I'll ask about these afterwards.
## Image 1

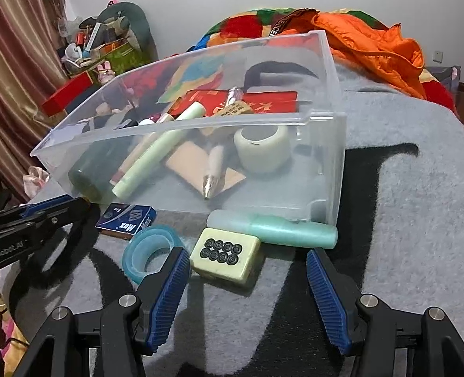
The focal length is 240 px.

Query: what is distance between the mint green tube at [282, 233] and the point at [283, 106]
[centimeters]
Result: Estimated: 13.2 centimeters.
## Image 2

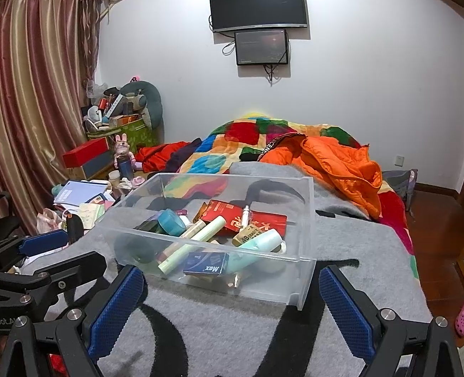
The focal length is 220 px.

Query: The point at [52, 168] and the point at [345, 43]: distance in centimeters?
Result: Around 254.7 centimeters.
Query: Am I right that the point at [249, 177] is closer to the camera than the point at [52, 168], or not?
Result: yep
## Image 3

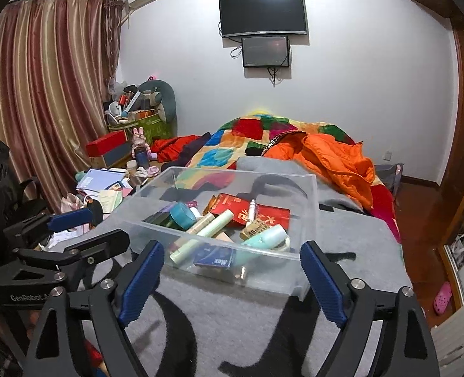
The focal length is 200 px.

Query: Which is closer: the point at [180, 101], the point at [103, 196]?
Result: The point at [103, 196] is the nearer one.
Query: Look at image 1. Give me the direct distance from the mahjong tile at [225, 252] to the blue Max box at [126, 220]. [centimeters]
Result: Roughly 8.9 centimeters in a straight line.
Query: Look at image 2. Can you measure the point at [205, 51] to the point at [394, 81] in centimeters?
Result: Around 156.0 centimeters, point to point.
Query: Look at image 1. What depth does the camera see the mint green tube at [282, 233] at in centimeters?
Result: 11.9 centimeters.
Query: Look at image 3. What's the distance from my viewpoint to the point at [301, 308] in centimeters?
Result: Roughly 17.3 centimeters.
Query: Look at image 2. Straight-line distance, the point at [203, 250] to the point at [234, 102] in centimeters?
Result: It's about 175.3 centimeters.
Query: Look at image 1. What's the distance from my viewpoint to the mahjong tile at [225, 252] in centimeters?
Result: Approximately 12.0 centimeters.
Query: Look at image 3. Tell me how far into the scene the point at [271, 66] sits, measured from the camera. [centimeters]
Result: It's 140.4 centimeters away.
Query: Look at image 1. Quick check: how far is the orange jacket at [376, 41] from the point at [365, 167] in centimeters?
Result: Close to 43.6 centimeters.
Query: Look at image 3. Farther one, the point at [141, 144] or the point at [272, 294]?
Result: Looks like the point at [141, 144].
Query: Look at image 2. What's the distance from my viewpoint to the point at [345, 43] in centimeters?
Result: It's about 124.6 centimeters away.
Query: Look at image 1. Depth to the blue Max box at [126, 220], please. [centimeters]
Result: 16.8 centimeters, roughly.
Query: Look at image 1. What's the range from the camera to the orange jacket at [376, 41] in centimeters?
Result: Its depth is about 38.3 centimeters.
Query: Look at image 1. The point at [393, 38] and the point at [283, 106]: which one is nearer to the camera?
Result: The point at [283, 106] sits closer.
